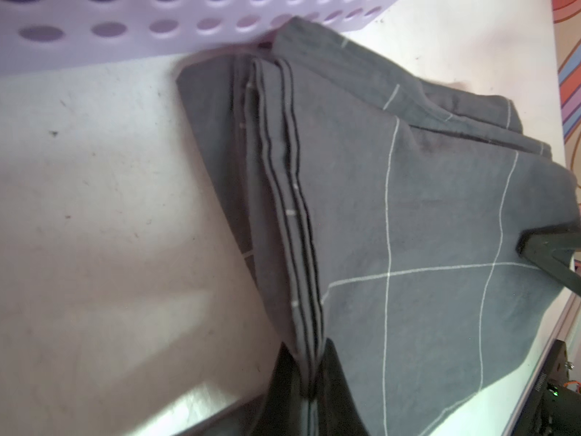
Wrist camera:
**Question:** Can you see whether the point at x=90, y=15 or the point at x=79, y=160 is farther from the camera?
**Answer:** point at x=79, y=160

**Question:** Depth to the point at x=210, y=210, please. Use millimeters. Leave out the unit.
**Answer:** 106

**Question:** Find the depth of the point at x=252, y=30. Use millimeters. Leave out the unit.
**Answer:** 89

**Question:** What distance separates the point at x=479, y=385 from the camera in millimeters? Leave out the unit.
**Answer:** 154

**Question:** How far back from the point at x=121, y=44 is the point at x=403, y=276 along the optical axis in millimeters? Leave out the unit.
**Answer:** 38

